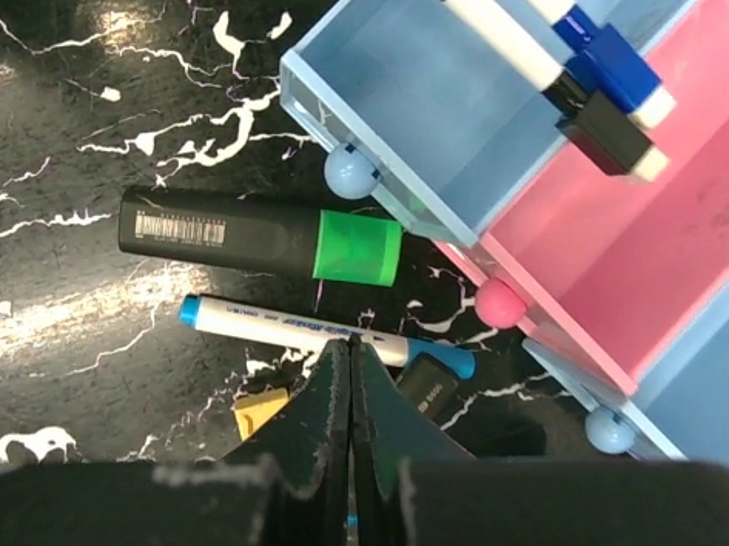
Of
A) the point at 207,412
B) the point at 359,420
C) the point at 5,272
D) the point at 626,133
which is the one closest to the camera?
the point at 359,420

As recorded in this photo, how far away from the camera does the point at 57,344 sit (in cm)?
23.3

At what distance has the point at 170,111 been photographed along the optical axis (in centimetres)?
22.7

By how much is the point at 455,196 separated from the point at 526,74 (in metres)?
0.062

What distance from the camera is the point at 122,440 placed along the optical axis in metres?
0.244

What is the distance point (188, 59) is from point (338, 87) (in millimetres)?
57

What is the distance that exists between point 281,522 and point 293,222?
192 millimetres

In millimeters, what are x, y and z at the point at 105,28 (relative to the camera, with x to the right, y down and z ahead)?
(-94, -89, 218)

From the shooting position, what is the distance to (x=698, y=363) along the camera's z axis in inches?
11.03

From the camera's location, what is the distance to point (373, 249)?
0.234m

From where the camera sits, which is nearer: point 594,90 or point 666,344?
point 594,90

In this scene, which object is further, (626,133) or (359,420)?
(626,133)

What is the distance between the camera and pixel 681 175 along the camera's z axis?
26.0cm

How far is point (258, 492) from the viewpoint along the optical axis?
0.035m

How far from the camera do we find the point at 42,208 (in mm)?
224

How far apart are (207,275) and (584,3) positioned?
189 mm

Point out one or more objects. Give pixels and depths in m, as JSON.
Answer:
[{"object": "pink bin", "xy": [691, 207], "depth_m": 0.237}, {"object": "light blue bin", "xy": [438, 99], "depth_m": 0.240}, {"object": "blue cap", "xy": [444, 358], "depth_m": 0.253}]

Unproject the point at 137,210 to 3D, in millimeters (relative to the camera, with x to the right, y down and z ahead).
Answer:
(-83, -23, 220)
